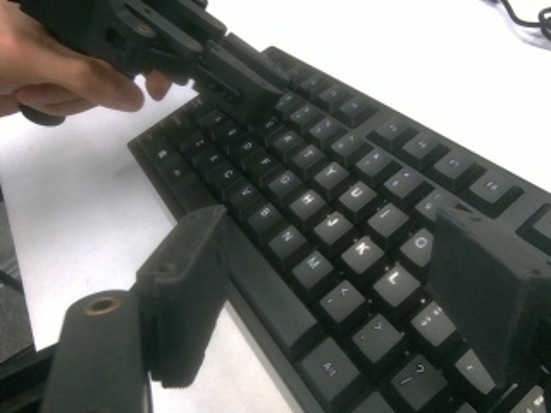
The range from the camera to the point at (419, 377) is twelve centimetres.
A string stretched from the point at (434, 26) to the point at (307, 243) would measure twenty-one centimetres.
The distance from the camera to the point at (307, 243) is sixteen centimetres.
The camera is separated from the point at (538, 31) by twenty-three centimetres.
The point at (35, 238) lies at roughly twenty-five centimetres from the camera.
